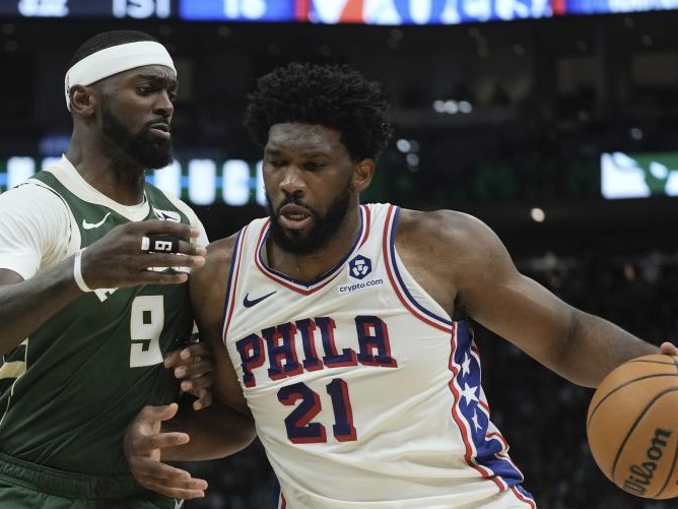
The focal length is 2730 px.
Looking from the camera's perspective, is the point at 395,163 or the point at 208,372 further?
the point at 395,163

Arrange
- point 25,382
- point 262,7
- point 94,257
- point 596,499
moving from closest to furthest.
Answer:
point 94,257
point 25,382
point 596,499
point 262,7

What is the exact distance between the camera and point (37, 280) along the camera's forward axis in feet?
24.2

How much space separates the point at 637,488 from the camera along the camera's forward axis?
27.1 ft

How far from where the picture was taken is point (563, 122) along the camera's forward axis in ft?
145

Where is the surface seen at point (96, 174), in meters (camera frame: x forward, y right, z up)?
(8.99, -0.80, 0.26)

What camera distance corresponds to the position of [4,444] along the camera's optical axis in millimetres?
8679

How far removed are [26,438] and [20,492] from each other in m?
0.18

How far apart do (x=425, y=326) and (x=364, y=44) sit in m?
43.6

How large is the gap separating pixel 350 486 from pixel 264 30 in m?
39.0

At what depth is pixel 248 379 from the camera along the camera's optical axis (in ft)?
28.4

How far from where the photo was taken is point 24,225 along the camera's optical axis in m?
8.33

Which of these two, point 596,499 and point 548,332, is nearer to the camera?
point 548,332

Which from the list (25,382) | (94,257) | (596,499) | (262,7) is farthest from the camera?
(262,7)

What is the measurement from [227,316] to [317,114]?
712mm

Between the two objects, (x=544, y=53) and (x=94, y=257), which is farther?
(x=544, y=53)

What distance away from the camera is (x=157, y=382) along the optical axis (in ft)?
29.1

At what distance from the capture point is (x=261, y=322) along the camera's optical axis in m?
8.59

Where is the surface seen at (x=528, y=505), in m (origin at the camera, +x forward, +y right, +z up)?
(8.52, 0.59, -0.78)

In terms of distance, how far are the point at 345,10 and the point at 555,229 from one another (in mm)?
6237

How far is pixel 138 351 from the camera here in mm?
8730

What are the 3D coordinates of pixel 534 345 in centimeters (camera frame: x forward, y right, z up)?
(884, 63, -30)

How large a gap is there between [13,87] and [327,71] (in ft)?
144
